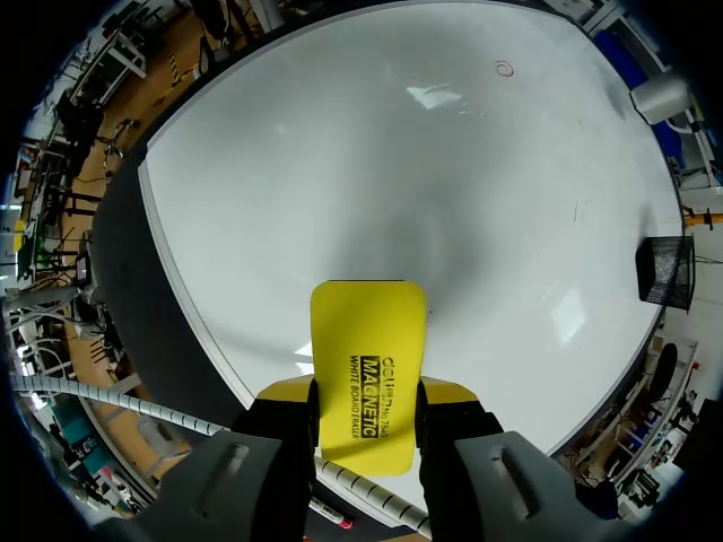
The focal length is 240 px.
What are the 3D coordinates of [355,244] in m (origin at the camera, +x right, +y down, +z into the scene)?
(-0.008, -0.021, 0.157)

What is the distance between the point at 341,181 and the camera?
154 mm

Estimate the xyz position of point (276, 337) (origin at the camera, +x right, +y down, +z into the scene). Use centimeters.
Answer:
(-6.7, 4.4, 16.2)

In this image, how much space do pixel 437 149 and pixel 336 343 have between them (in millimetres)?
148

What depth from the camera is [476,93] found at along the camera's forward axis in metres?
0.15

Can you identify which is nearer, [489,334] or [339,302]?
[339,302]

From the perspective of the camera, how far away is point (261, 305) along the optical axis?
0.528 feet

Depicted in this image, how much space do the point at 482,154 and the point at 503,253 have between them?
79 mm

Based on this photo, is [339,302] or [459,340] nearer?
[339,302]

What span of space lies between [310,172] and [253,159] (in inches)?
1.98

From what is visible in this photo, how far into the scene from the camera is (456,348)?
0.16 metres

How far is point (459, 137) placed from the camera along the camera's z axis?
0.15 m

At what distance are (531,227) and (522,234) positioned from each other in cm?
1.2

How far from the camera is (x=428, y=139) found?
5.95 inches

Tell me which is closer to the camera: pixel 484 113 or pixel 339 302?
pixel 339 302

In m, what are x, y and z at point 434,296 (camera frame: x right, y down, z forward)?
(0.046, 0.014, 0.159)

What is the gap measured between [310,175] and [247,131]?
7.5cm

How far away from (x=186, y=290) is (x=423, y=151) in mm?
220

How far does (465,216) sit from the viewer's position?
15.5 cm

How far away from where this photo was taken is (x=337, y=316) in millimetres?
95

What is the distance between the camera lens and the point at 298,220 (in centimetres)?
15.6
